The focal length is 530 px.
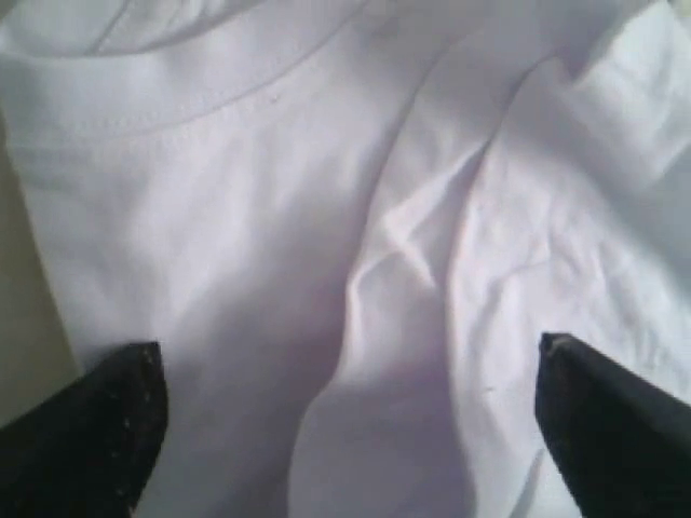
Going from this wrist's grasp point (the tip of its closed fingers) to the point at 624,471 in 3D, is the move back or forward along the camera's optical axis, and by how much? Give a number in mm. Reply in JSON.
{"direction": "back", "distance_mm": 32}

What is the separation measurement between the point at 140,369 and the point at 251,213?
4.3 cm

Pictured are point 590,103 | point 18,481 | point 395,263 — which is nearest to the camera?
point 18,481

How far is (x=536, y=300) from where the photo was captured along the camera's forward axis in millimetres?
170

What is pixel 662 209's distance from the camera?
19.0 cm

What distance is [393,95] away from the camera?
0.146 meters

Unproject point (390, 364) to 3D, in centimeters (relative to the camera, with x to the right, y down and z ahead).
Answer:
(1.3, 3.6, 14.6)

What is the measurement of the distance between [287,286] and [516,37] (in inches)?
3.96

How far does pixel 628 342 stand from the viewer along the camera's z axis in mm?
182

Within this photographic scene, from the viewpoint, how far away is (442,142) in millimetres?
156

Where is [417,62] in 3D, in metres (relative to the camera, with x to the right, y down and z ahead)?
(0.020, -0.048, 0.147)

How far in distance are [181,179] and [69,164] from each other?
0.072 ft

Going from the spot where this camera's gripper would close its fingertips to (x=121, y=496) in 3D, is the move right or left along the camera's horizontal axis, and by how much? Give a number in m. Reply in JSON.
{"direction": "left", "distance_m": 0.043}

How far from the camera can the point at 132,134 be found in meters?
0.113

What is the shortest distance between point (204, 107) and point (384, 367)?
0.268 ft

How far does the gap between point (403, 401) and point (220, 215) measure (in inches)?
2.82

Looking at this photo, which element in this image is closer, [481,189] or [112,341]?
[112,341]

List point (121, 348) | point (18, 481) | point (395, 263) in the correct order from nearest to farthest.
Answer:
point (18, 481)
point (121, 348)
point (395, 263)

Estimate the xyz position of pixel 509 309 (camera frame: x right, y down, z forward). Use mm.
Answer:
(51, 23, 164)

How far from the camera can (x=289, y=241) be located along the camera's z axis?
134 millimetres

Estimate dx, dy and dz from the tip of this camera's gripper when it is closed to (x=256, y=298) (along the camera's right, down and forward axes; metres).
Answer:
(-0.023, -0.016, 0.011)

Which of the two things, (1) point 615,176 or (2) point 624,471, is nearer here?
(2) point 624,471

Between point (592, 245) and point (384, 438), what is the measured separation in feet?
0.314

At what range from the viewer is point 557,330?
171 millimetres

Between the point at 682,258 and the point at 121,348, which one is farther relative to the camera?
the point at 682,258

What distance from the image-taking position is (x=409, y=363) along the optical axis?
148 mm

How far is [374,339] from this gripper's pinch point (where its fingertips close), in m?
0.026
